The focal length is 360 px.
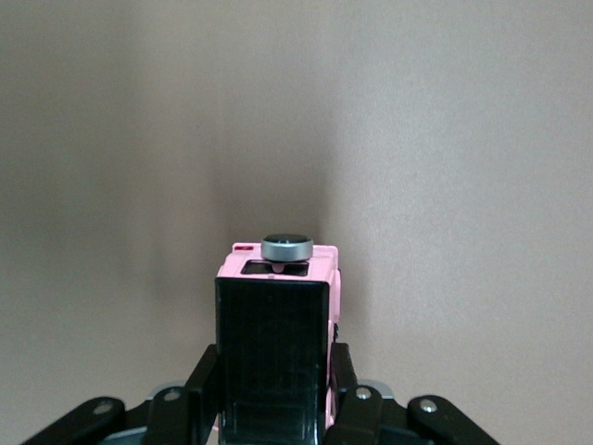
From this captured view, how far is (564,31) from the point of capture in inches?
6.97

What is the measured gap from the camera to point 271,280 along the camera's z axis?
123mm

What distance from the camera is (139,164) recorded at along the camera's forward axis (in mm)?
203

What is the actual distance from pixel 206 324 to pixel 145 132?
0.380ft

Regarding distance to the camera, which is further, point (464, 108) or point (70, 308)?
point (70, 308)

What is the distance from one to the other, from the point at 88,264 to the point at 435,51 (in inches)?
8.98

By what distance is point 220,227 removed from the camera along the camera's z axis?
20.3 cm

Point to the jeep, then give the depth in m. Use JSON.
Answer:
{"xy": [278, 348], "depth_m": 0.126}

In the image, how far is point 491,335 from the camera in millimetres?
197

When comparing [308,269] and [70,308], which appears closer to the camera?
[308,269]

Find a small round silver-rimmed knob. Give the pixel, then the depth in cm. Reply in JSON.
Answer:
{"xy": [287, 247], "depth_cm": 13.4}

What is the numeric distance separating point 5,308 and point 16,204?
2.59 inches

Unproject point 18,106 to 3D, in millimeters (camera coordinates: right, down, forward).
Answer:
(-162, -69, 205)

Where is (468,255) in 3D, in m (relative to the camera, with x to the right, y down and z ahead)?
(0.091, 0.016, 0.193)

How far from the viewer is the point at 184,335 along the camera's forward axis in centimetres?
21.3

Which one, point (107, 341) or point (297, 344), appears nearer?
point (297, 344)

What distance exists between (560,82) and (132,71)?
22.5 cm

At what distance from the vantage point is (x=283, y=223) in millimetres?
200

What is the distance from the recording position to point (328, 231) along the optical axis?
198 millimetres
